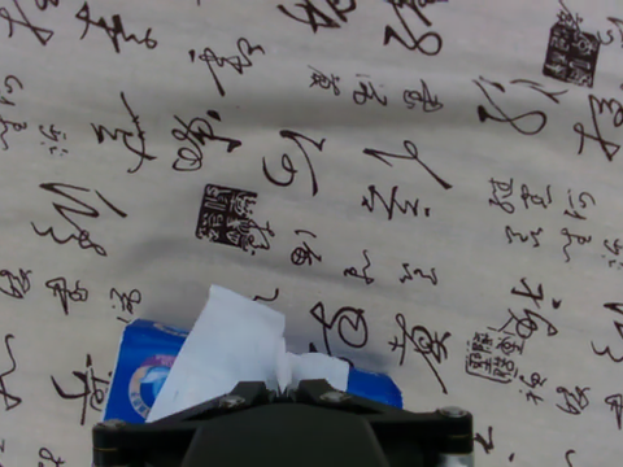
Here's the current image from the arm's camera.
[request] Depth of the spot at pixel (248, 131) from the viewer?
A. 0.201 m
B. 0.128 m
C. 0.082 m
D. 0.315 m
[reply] D
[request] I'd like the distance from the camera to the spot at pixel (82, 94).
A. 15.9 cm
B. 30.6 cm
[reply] B
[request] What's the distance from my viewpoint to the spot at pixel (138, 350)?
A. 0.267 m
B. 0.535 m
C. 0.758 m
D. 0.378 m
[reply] A
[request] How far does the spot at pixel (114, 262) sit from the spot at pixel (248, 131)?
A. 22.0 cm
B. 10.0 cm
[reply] B
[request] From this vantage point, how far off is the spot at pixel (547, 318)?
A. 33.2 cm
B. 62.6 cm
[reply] A
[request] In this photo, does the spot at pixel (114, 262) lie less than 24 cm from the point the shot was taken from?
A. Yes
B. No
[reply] B
